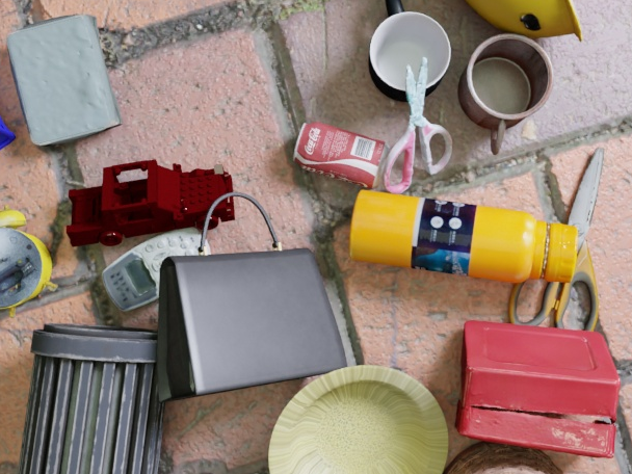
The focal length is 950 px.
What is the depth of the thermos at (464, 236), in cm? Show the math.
Opposite edges: (350, 224), (577, 255)
Real size across the line of sight ≈ 24.2 cm
Size in the image = √((577 - 350)² + (255 - 224)²) = 229 px
Distance from the camera = focal length · real size / size in the image = 950 · 24.2 / 229 = 100.4 cm
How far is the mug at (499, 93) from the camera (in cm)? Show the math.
Opposite edges: (539, 44), (468, 118)
Real size across the line of sight ≈ 11.0 cm
Size in the image = √((539 - 468)² + (118 - 44)²) = 103 px
Distance from the camera = focal length · real size / size in the image = 950 · 11.0 / 103 = 101.5 cm
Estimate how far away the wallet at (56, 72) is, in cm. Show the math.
Opposite edges: (47, 20), (78, 138)
Real size across the line of sight ≈ 13.2 cm
Size in the image = √((78 - 47)² + (138 - 20)²) = 122 px
Distance from the camera = focal length · real size / size in the image = 950 · 13.2 / 122 = 102.8 cm
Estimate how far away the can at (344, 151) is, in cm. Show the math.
Opposite edges: (295, 141), (379, 167)
Real size across the line of sight ≈ 9.5 cm
Size in the image = √((379 - 295)² + (167 - 141)²) = 88 px
Distance from the camera = focal length · real size / size in the image = 950 · 9.5 / 88 = 102.6 cm
